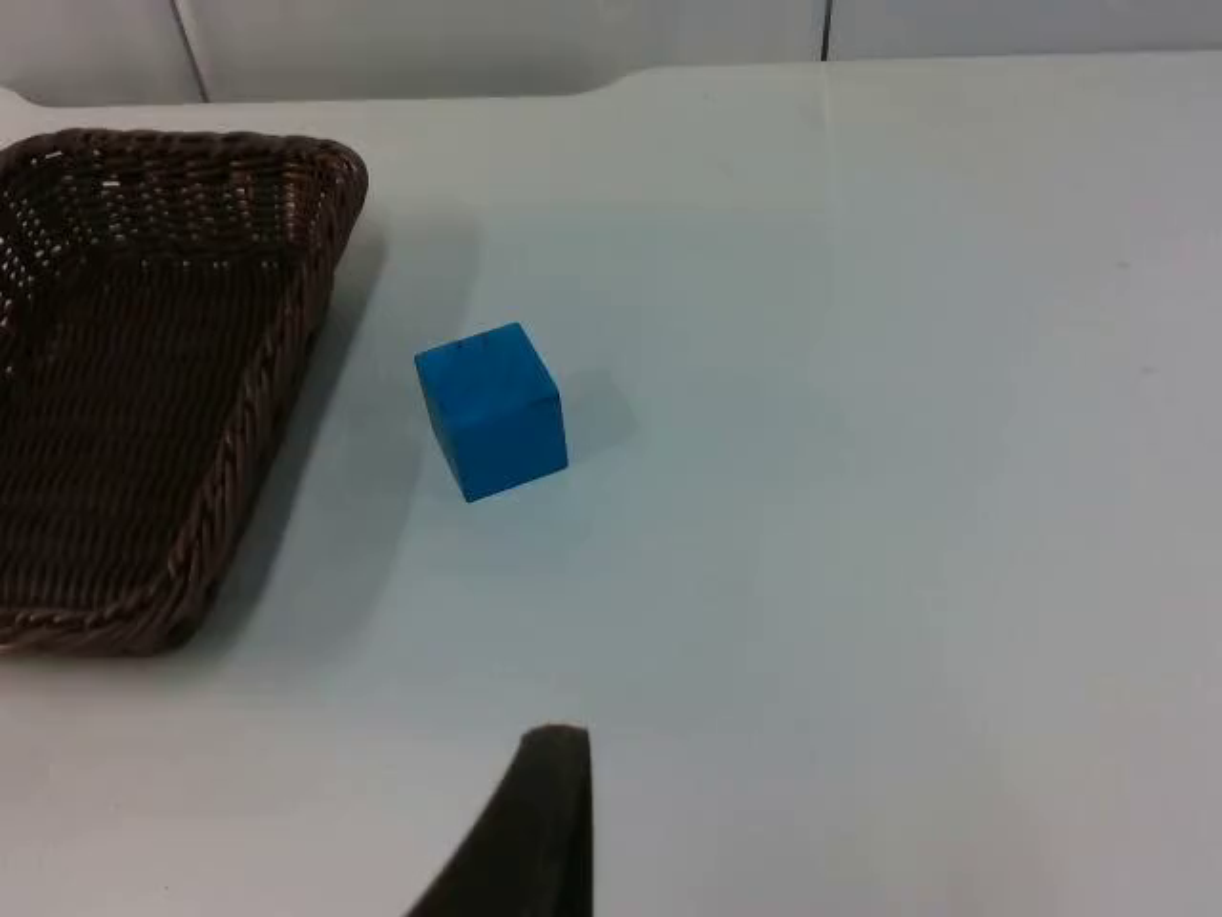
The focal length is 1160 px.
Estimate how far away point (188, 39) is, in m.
0.73
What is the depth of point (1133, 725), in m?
0.42
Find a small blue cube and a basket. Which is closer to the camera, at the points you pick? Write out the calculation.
Small blue cube: at (489, 390), depth ~ 48.3 cm
Basket: at (167, 258), depth ~ 60.7 cm
Depths: 48.3 < 60.7
Answer: small blue cube
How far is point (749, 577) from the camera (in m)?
0.47
